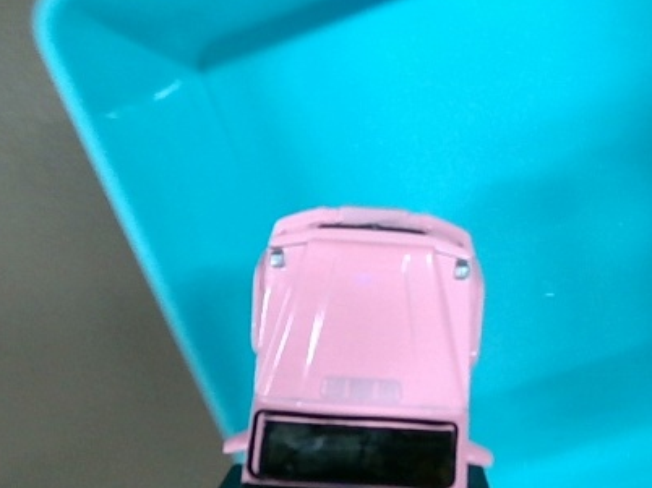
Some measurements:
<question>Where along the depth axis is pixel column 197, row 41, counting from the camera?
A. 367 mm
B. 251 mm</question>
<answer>B.</answer>
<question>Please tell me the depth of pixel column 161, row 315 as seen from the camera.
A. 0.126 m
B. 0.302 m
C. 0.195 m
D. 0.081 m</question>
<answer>B.</answer>
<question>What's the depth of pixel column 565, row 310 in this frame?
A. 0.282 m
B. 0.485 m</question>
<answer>A.</answer>
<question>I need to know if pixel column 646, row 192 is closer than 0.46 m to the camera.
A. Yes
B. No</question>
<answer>A.</answer>
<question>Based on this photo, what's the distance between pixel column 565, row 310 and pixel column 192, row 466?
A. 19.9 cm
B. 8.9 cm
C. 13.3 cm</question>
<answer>A.</answer>
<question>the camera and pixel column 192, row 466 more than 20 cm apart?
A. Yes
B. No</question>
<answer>A.</answer>
